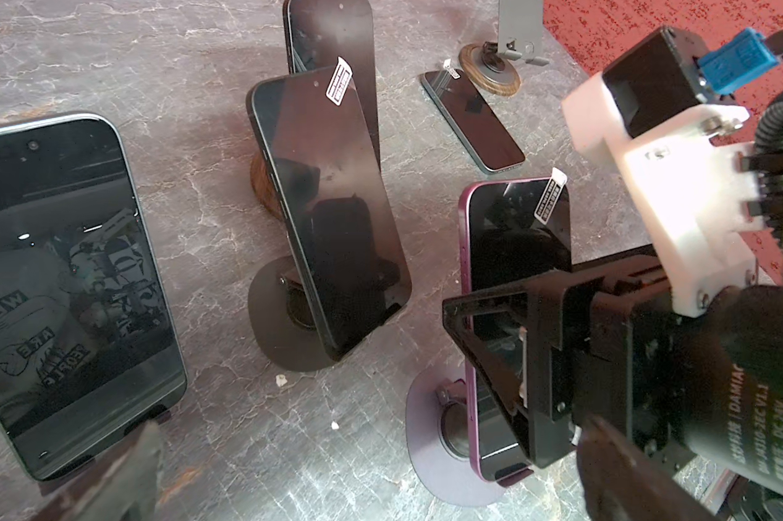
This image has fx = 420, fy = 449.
Operator: how big is the black phone near (311, 134) lengthwise
(in cm) Digits only.
Robot: 14.5
Operator: How far into the scene is the black phone near (311, 134), counting from the camera, in cm? Digits only.
Robot: 23.1
Operator: The large phone near (10, 211) from the black phone near (311, 134), distance, in cm? Digits only.
Robot: 13.2
Operator: Depth to the round dark stand near (282, 329), please. (in cm) Digits only.
Robot: 28.7
